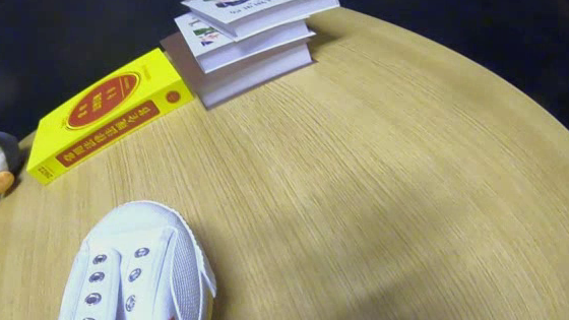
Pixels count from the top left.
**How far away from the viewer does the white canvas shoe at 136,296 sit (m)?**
It's about 0.136m away.

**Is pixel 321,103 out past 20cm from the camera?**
Yes

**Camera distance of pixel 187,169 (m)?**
About 0.343m.

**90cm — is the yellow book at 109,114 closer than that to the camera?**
Yes

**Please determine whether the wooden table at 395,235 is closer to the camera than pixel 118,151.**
Yes

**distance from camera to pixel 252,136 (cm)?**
Its depth is about 35.6cm.

